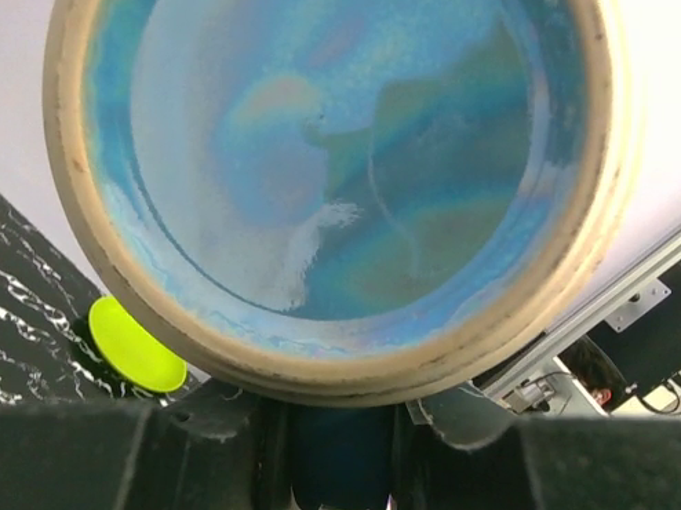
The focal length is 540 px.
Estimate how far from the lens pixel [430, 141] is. Estimated at 7.2 cm.
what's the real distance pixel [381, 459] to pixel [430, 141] About 5.7 cm, straight-line.
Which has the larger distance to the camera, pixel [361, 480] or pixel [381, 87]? Pixel [361, 480] is further away.
